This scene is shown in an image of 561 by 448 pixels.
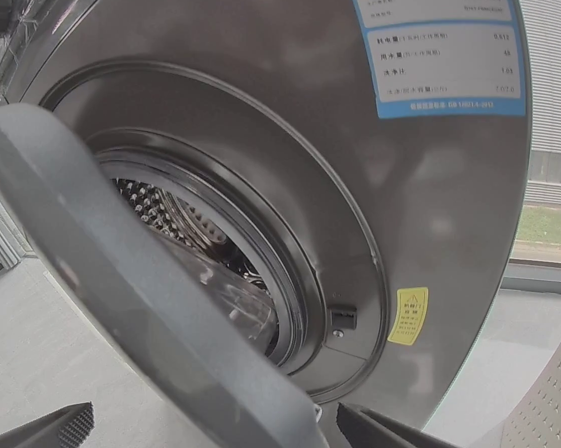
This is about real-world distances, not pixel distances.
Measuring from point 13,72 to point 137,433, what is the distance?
2.621ft

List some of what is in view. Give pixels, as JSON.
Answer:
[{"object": "drum", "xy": [177, 221]}]

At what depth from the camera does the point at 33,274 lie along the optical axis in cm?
161.1

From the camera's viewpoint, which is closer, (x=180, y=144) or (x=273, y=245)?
(x=180, y=144)

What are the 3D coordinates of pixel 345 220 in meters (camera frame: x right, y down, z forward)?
(0.037, -0.002, 0.151)

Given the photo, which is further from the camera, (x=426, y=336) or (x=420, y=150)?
(x=426, y=336)

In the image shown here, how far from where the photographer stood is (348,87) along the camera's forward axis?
113 millimetres

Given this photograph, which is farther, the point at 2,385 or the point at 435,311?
the point at 2,385

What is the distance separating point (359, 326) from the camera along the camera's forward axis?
19.0cm

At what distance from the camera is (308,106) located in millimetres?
123

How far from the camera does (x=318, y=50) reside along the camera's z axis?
10.8 cm

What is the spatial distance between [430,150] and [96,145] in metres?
0.227

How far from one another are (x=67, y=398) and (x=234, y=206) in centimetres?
100.5

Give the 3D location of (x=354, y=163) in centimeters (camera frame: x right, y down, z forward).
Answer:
(3.6, -2.9, 13.1)

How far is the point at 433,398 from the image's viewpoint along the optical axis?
0.199 m

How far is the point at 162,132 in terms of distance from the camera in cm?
15.7

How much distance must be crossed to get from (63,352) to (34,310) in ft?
2.316

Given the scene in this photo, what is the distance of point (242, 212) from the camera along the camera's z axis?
177 millimetres
